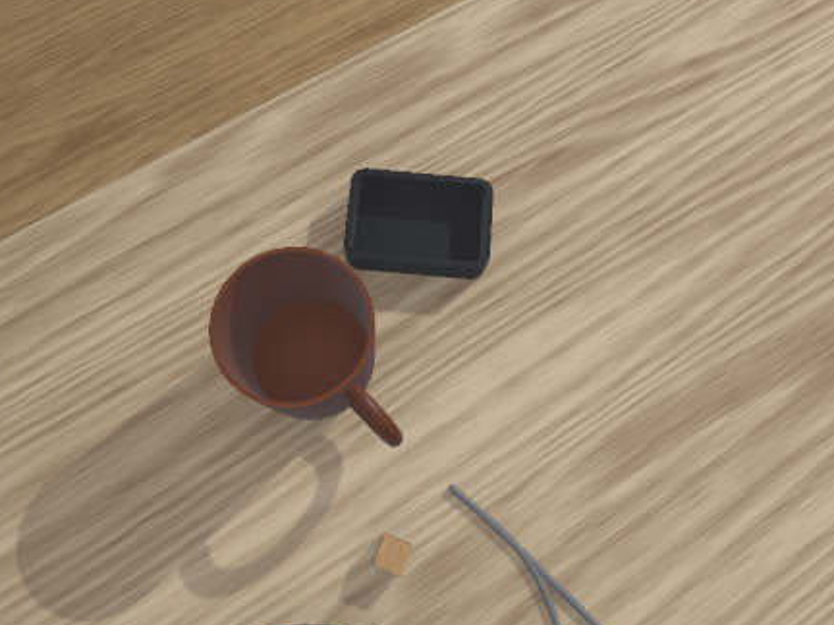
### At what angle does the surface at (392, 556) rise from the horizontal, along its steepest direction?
Around 0°

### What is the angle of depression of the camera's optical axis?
Around 76°

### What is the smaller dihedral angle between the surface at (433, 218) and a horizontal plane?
Around 0°

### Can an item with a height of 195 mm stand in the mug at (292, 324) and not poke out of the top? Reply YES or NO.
NO

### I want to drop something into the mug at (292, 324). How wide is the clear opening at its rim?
Around 80 mm

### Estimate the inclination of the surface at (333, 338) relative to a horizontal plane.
Around 0°

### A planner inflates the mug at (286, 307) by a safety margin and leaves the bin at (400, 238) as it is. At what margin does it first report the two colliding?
Around 25 mm

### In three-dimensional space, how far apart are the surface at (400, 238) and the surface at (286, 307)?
Around 90 mm

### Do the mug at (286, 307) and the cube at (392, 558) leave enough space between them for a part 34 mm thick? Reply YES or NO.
YES

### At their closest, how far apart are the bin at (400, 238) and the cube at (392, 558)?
Around 167 mm

